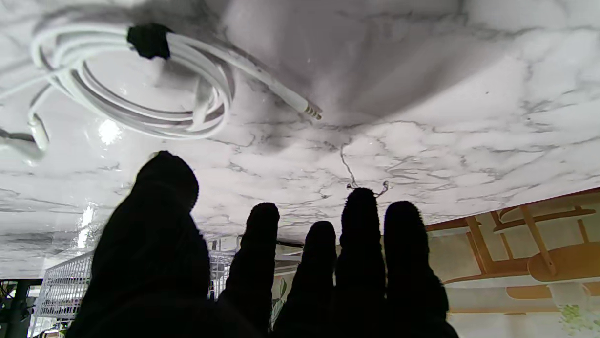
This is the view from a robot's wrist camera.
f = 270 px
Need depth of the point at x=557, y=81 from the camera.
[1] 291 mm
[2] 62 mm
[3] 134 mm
3
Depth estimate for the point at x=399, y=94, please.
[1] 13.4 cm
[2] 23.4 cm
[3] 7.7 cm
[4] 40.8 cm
1
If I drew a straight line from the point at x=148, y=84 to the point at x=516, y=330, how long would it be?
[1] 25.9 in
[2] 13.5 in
1
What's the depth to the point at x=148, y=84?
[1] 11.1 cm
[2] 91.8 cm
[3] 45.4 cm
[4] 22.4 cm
1
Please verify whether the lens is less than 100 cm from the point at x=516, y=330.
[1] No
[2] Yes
2
